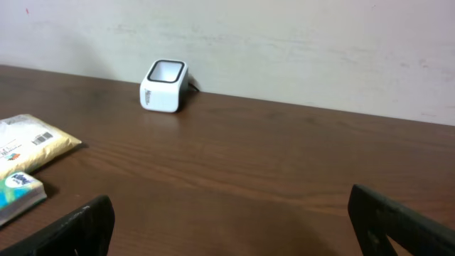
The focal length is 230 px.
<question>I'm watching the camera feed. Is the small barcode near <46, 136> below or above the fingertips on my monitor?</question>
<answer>In the frame, the small barcode near <46, 136> is above the fingertips.</answer>
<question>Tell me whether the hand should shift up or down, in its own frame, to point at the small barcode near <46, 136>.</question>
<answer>For pointing at the small barcode near <46, 136>, the required vertical shift in the end effector's frame is down.</answer>
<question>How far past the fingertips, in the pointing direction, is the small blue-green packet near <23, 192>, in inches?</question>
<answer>About 5.4 in.</answer>
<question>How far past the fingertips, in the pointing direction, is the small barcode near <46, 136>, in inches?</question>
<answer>About 9.4 in.</answer>
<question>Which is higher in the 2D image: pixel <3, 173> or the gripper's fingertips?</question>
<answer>Pixel <3, 173> is higher in the 2D image.</answer>
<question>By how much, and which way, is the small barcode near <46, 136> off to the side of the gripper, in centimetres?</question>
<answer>It's 27.5 cm to the left.</answer>
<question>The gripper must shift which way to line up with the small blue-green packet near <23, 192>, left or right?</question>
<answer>Left, as far as I can tell.</answer>
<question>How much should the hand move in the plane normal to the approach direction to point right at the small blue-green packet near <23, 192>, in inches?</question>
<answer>Move 9.3 in to the left and 4.3 in down.</answer>
